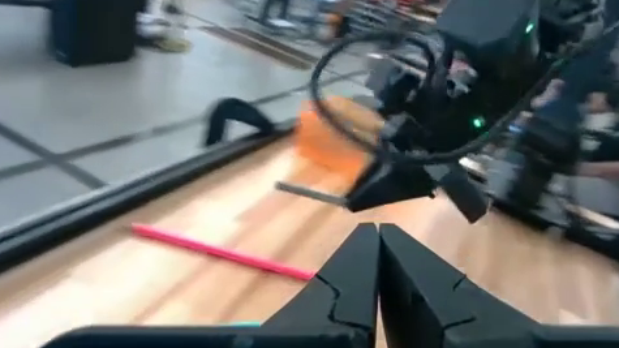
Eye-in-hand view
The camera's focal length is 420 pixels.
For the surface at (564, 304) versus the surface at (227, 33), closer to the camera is the surface at (564, 304).
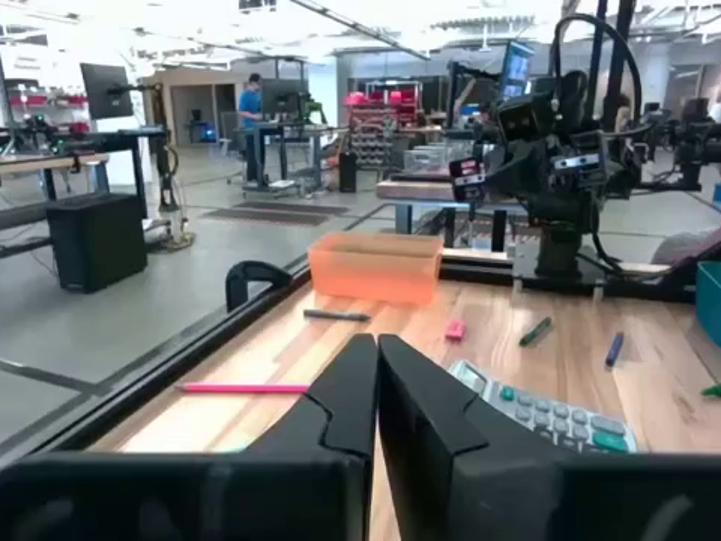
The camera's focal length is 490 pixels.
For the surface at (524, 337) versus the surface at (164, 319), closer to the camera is the surface at (524, 337).
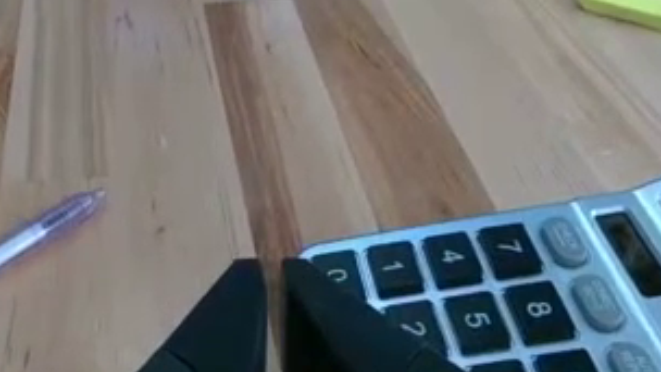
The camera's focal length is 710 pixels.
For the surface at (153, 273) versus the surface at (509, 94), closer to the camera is the surface at (153, 273).
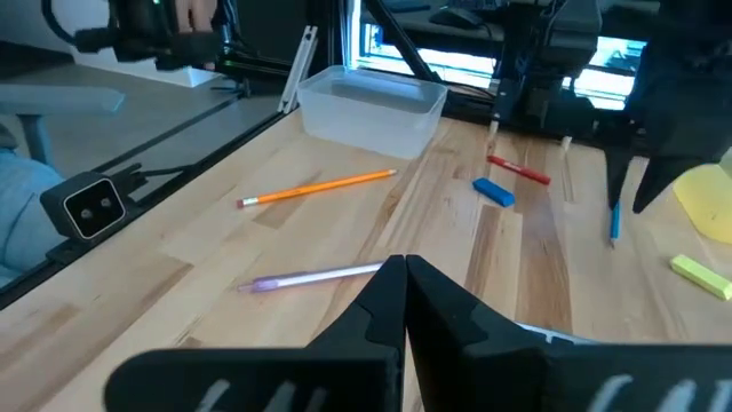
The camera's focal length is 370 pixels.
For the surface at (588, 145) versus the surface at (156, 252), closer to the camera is the surface at (156, 252).
